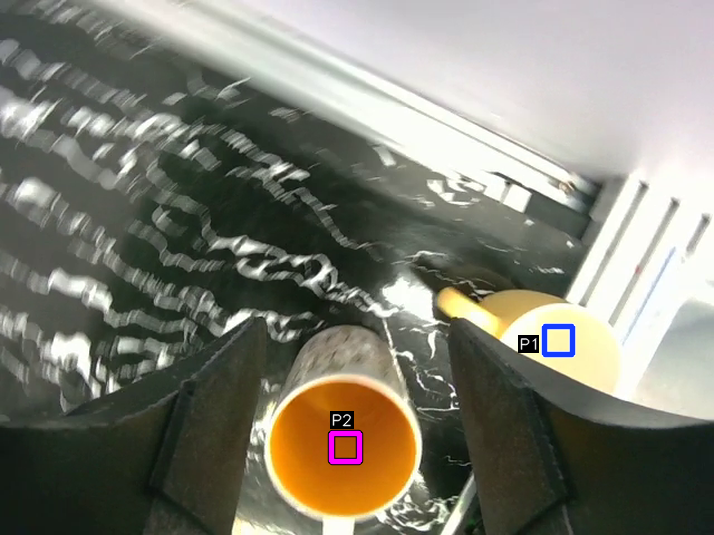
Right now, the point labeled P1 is 17.2 cm from the gripper tips.
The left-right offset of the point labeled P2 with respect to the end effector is 1.0 cm left.
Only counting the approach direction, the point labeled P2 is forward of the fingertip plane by 2.4 cm.
